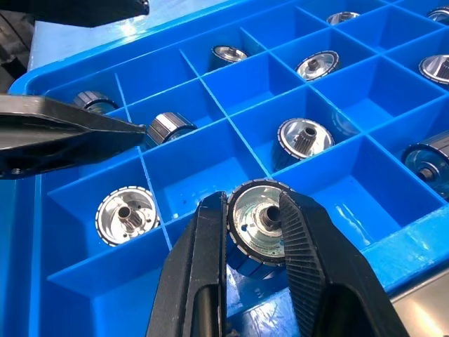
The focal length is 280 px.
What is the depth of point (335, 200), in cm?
16.3
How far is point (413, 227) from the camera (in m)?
0.101
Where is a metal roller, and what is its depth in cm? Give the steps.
Pixel: (127, 213)
Edge pixels: (96, 227), (153, 200)
Span in pixels = √((153 - 96)² + (227 - 200)²) = 63 px
Real span ≈ 3.3 cm
Distance from the camera = focal length · real span / span in pixels = 280 · 3.3 / 63 = 14.7 cm
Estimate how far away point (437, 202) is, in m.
0.117
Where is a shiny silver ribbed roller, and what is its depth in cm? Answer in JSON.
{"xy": [169, 126], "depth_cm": 17.7}
